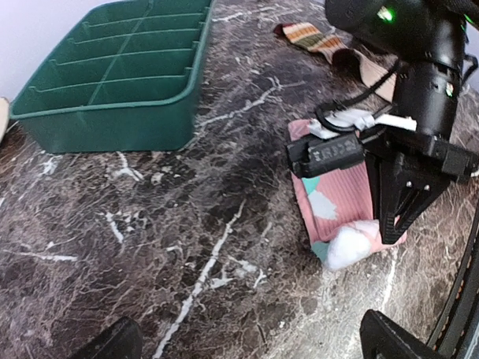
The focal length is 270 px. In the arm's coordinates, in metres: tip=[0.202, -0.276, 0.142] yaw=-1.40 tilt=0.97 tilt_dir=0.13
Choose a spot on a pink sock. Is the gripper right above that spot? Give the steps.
Pink sock: at (339, 197)
Going straight down, the gripper lands at: (242, 336)
Gap right in the image ≈ 0.095 m
Gap up in the image ≈ 0.125 m
Image right, in the arm's axes = (cos(yaw), sin(yaw)) = (cos(-1.40), sin(-1.40)) = (0.170, -0.985)
Image up, in the arm's axes = (-sin(yaw), cos(yaw)) = (0.985, 0.170)
Move = gap right × image right + gap up × image up = 0.095 × (0.170, -0.985) + 0.125 × (0.985, 0.170) = (0.139, -0.072) m
Goal = tip + move = (0.202, -0.276) + (0.139, -0.072) = (0.341, -0.348) m
Length of the move = √(0.139² + (-0.072)²) = 0.157 m
Lined up (within 0.02 m)? 0.157 ≥ 0.02, so no
